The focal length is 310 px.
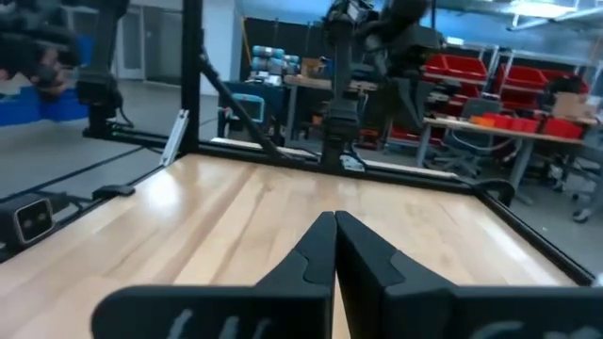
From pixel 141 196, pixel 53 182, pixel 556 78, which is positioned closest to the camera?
pixel 141 196

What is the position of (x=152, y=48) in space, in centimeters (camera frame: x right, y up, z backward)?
(-245.2, 200.5, -492.6)

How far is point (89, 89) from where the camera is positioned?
749mm

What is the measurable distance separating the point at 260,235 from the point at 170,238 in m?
0.125

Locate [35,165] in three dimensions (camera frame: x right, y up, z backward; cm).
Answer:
(-237.3, 5.8, -267.9)

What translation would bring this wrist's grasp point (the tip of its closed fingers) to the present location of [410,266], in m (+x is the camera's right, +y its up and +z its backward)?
(0.012, -0.002, 0.044)

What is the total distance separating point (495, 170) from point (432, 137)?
90.4 cm

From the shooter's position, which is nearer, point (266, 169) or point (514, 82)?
point (266, 169)

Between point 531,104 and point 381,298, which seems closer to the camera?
point 381,298

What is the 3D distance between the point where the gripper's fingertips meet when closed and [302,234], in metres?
0.374

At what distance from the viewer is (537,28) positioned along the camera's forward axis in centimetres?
427.1

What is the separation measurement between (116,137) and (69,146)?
314.9 cm

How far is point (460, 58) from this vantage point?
366.2cm

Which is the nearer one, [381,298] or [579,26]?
[381,298]

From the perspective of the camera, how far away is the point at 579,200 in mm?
3539

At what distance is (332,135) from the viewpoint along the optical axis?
28.83 inches

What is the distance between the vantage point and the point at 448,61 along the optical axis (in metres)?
3.675

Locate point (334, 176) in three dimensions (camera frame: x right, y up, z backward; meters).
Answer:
(0.078, -0.012, -0.750)

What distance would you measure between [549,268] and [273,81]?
2.582 meters

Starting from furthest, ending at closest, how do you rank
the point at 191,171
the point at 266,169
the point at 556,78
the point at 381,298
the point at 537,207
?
the point at 556,78 → the point at 537,207 → the point at 266,169 → the point at 191,171 → the point at 381,298

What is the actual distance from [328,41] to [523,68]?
13.452ft

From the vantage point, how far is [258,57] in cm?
271.9

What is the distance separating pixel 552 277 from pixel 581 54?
17.527 ft

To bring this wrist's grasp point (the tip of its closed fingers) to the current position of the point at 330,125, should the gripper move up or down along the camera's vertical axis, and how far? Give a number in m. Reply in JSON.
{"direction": "up", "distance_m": 0.125}

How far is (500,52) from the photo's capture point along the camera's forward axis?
3747 mm

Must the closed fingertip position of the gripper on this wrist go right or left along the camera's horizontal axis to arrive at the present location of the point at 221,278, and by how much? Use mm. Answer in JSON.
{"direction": "left", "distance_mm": 106}

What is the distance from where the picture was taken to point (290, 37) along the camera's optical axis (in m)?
3.802
